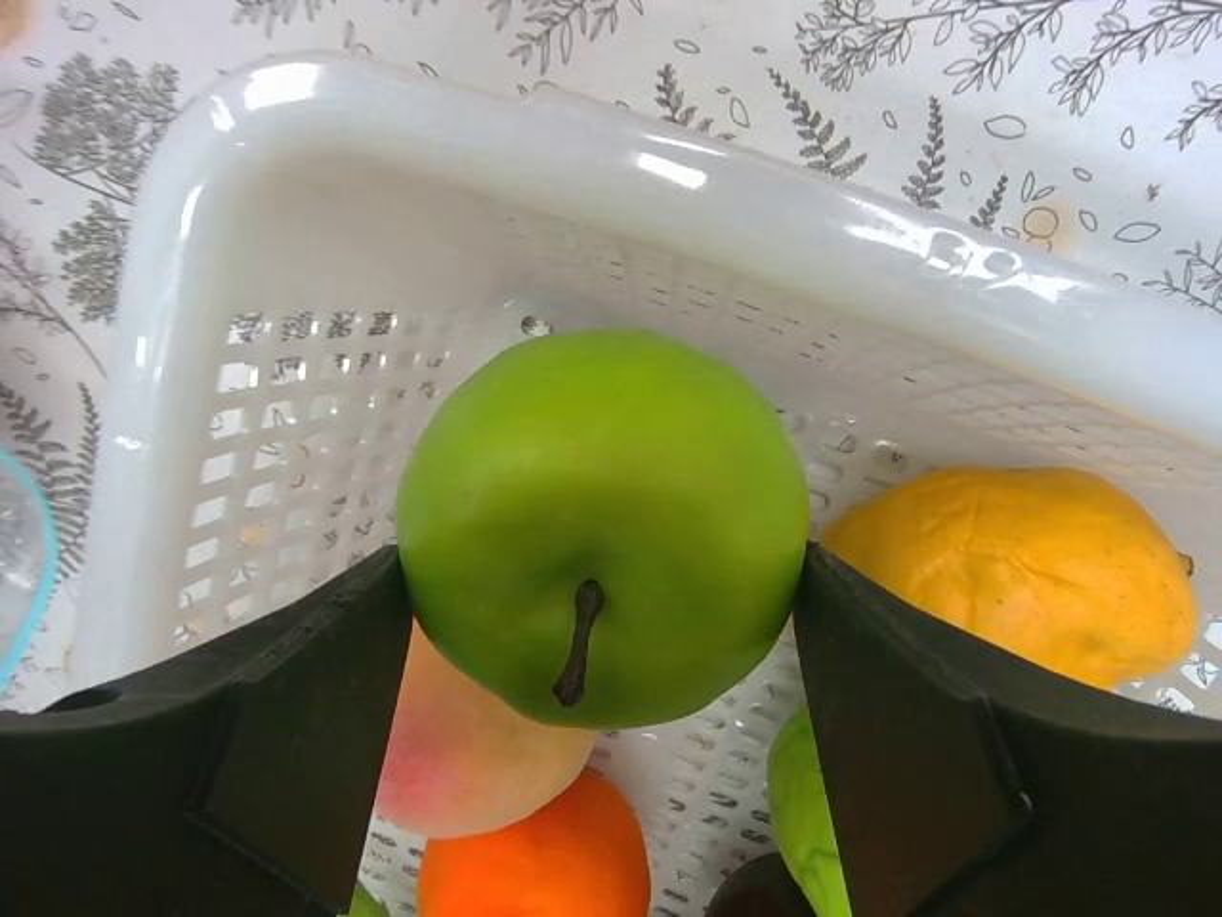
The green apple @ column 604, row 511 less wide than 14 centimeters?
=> Yep
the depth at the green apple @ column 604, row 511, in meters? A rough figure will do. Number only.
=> 0.12
